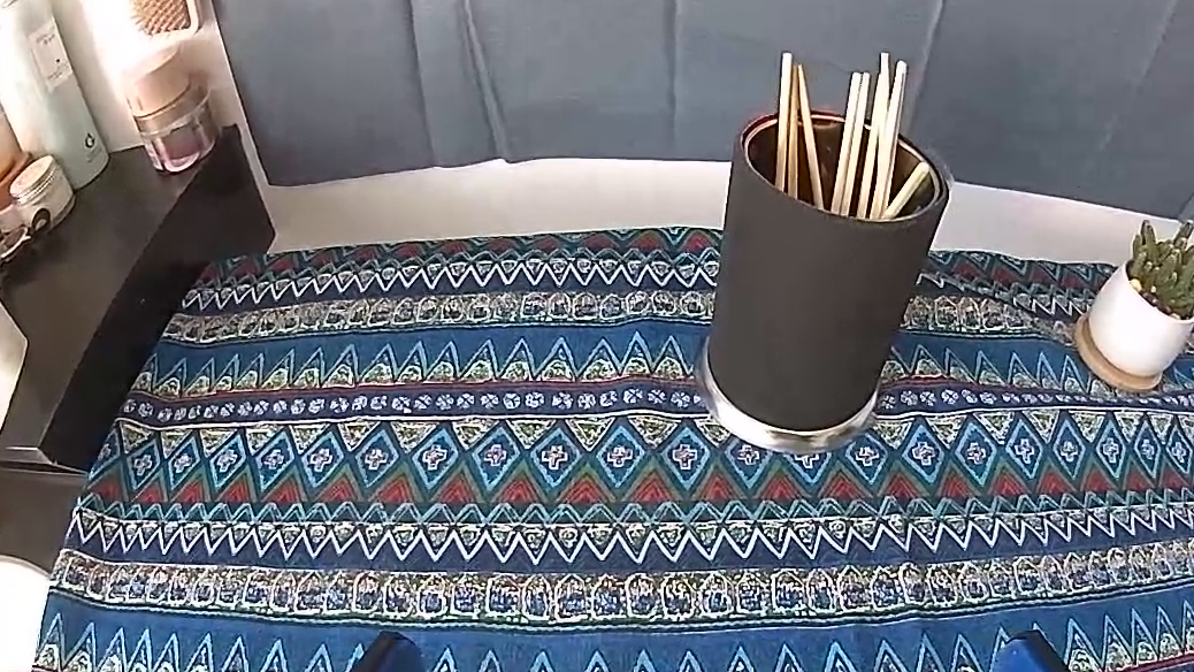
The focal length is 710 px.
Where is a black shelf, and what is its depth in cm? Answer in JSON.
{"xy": [135, 291], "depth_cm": 39.6}
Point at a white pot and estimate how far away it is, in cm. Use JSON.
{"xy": [1138, 311], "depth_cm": 43.4}
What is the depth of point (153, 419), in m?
0.391
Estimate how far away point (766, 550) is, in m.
0.380
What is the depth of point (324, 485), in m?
0.379
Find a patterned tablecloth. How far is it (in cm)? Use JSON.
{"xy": [684, 564], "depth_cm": 37.2}
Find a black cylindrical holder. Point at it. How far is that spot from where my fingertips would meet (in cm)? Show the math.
Where the fingertips would meet: at (701, 625), depth ≈ 13.1 cm
Black cylindrical holder: at (816, 291), depth ≈ 32.8 cm
Forward = object depth − fingertip depth = 32.8 − 13.1 = 19.7 cm
Right of the fingertips ≈ 5.4 cm
Down from the fingertips ≈ -10.5 cm
Straight-line distance = √(forward² + right² + down²) = √(19.7² + 5.4² + (-10.5)²) = 23.0 cm
